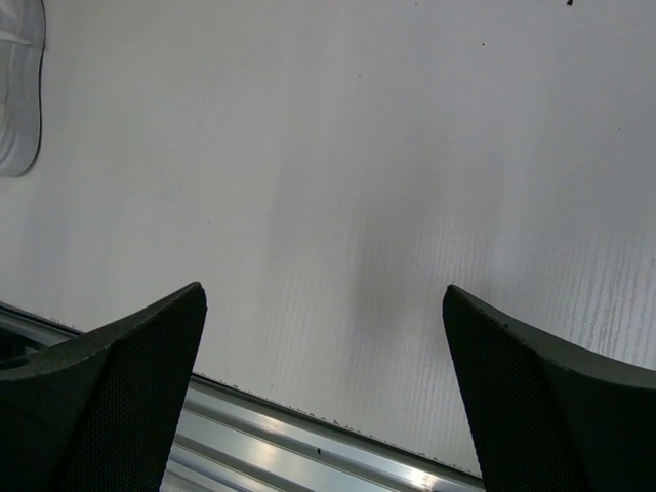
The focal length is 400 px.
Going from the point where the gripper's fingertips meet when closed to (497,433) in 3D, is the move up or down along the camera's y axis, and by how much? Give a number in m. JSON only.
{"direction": "down", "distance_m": 0.029}

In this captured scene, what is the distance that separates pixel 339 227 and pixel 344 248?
0.050ft

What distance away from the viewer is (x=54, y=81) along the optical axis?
40.8 cm

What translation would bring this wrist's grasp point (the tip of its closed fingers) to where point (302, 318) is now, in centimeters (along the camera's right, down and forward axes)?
(-1.6, 3.3, 13.4)

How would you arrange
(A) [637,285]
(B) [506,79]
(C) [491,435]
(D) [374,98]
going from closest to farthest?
(C) [491,435]
(A) [637,285]
(B) [506,79]
(D) [374,98]

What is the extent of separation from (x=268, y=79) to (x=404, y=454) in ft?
0.92

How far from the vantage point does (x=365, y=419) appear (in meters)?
0.26

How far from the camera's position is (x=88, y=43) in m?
0.39

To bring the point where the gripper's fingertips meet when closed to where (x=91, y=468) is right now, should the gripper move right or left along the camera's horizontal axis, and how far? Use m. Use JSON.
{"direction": "left", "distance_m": 0.047}

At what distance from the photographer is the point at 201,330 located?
148mm

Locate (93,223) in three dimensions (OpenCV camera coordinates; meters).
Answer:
(-0.220, -0.020, 0.372)

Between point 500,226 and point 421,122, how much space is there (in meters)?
0.08

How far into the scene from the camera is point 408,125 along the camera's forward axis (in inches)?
10.33

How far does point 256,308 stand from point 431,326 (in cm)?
12.7

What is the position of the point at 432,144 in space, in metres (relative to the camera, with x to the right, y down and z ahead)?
(0.065, -0.065, 0.256)

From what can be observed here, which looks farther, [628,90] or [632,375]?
[628,90]

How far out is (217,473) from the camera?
0.987ft

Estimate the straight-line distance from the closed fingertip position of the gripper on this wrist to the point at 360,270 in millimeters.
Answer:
122

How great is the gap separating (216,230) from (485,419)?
0.834ft

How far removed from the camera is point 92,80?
386 mm

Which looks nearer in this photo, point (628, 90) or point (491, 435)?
point (491, 435)

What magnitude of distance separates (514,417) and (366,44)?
10.21 inches

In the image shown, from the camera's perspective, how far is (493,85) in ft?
0.80

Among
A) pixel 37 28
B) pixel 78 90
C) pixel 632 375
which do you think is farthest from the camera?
pixel 37 28

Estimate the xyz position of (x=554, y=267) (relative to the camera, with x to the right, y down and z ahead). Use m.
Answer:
(0.127, 0.012, 0.225)

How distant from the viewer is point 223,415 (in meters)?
0.30

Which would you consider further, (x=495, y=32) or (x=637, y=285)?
(x=495, y=32)
